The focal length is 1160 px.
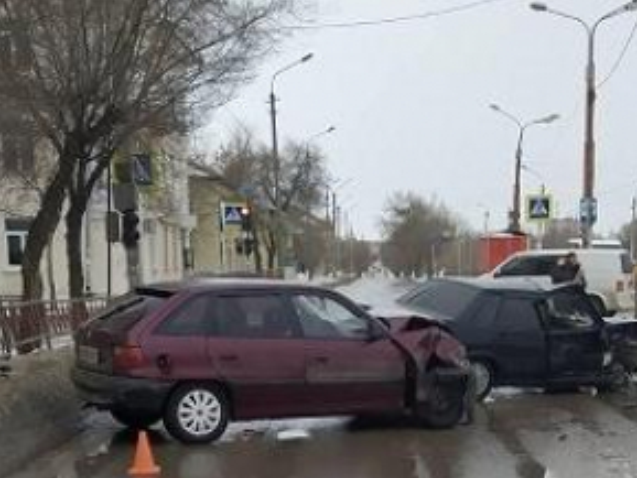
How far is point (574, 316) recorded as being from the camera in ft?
50.0

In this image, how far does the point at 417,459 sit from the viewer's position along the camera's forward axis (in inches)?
416

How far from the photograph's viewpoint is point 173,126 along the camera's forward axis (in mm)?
22125

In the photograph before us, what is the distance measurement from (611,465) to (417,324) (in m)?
3.25

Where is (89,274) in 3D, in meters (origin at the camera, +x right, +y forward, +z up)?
(-9.14, 47.58, -1.51)

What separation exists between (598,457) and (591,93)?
2358cm

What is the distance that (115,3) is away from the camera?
1862cm

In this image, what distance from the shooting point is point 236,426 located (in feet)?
42.4

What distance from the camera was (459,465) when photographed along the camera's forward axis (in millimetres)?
10186

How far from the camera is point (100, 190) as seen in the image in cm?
3880

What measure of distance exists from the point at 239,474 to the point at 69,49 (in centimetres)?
1049

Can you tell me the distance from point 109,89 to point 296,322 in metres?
8.42

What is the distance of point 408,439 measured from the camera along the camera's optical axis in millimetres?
11765

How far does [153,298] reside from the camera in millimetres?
11990

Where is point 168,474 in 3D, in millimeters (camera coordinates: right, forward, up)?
(-1279, 9923, -2029)

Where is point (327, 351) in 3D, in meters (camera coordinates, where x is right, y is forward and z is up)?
(0.10, 12.04, -1.18)
